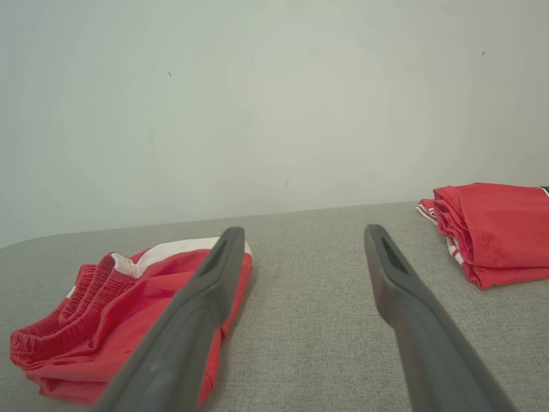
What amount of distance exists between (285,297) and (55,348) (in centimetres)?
18.4

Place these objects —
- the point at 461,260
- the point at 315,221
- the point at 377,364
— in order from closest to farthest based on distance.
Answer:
the point at 377,364 < the point at 461,260 < the point at 315,221

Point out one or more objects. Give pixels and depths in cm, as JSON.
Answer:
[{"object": "red shorts", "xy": [75, 332], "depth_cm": 25.2}]

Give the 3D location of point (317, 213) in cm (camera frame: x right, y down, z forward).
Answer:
(6.8, 1.1, 47.7)

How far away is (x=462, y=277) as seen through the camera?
0.268 m

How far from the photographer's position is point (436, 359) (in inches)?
2.24

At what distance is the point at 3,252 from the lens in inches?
20.70

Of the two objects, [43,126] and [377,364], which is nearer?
[377,364]

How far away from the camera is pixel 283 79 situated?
59.7 cm

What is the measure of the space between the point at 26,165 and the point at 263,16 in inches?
25.46

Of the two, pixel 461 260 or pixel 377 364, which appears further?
pixel 461 260

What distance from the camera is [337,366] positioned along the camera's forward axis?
0.213m

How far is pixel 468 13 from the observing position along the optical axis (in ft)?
1.615

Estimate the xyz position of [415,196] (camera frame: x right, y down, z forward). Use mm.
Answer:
(304, -23, 621)

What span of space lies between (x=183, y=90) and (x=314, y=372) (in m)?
0.595

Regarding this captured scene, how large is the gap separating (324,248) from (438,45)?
44.1 centimetres

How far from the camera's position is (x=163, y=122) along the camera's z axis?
2.221 feet

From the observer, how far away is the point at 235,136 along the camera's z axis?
2.155 feet
